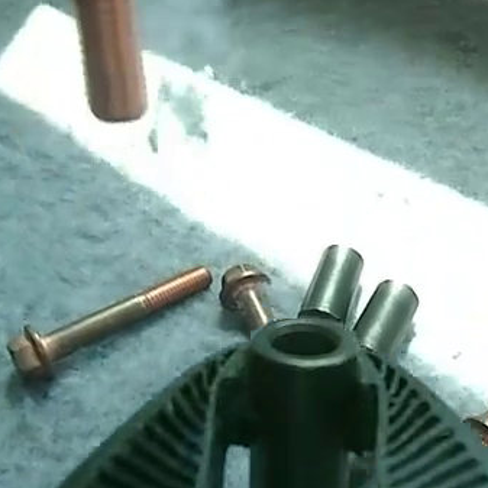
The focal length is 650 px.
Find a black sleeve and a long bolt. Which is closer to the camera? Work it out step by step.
Black sleeve: at (299, 446), depth ≈ 11.4 cm
Long bolt: at (110, 316), depth ≈ 23.6 cm
Comparison: 11.4 < 23.6
Answer: black sleeve
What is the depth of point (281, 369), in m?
0.110
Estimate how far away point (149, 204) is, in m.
0.289
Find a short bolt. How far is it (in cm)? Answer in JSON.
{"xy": [245, 288], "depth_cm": 24.3}
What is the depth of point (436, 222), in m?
0.291
